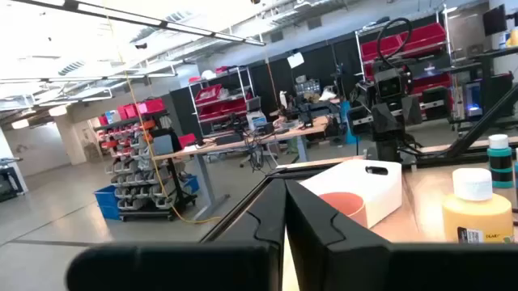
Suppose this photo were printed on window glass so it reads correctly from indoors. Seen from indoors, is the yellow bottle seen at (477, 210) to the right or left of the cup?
Right

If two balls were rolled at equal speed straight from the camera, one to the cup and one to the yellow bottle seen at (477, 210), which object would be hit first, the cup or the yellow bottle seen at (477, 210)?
The yellow bottle

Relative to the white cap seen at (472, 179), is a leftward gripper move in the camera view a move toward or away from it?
Away from

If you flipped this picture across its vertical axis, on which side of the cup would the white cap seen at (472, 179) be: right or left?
Left

